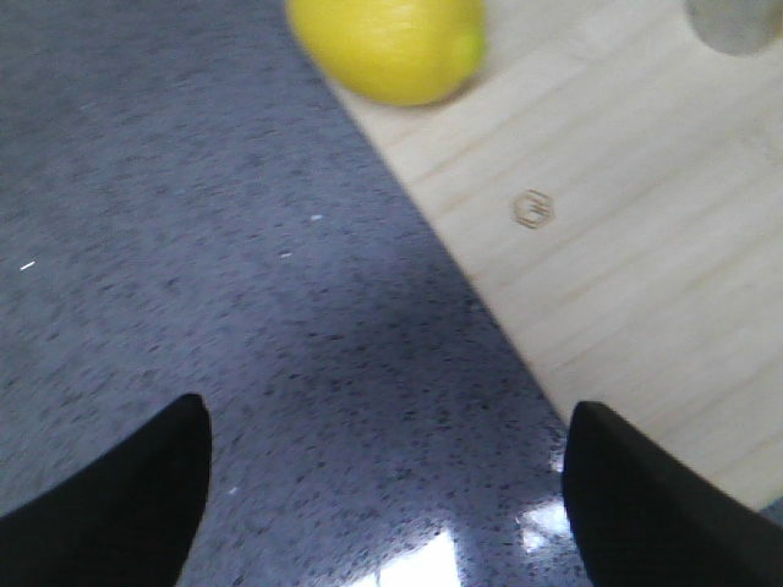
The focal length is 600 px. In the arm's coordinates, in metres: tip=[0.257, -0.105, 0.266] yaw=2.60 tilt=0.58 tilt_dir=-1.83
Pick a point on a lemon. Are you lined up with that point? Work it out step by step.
Lemon: at (385, 48)
Where the gripper would land: (441, 415)
Gap right in the picture ~ -0.018 m
Gap up in the picture ~ 0.135 m
Picture right, in the arm's axes = (cos(yaw), sin(yaw)) = (cos(2.60), sin(2.60)) = (-0.857, 0.516)
Picture up, in the arm's axes = (-sin(yaw), cos(yaw)) = (-0.516, -0.857)
Move = gap right * picture right + gap up * picture up = -0.018 * (-0.857, 0.516) + 0.135 * (-0.516, -0.857) = (-0.054, -0.125) m
Target = tip + move = (0.257, -0.105) + (-0.054, -0.125) = (0.203, -0.230) m
Distance to move = sqrt((-0.054)**2 + (-0.125)**2) = 0.136 m
Lined up (within 0.02 m)? 0.136 >= 0.02, so no
